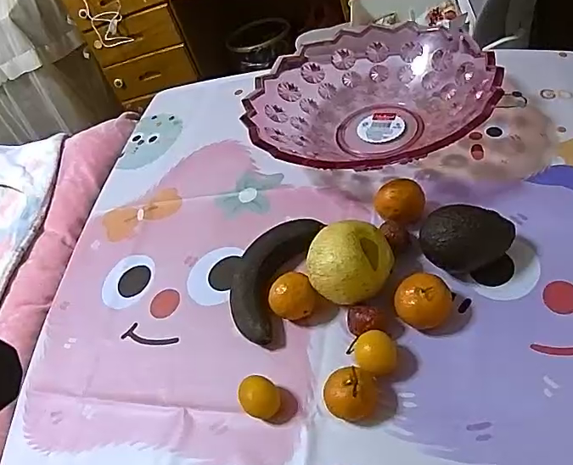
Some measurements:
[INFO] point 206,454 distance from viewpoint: 383 millimeters
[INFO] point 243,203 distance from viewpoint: 558 millimeters
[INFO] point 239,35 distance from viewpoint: 1809 millimeters
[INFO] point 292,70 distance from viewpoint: 610 millimeters
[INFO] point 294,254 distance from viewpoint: 482 millimeters
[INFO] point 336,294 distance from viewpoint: 395 millimeters
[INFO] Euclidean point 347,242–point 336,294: 41 millimeters
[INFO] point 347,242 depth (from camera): 391 millimeters
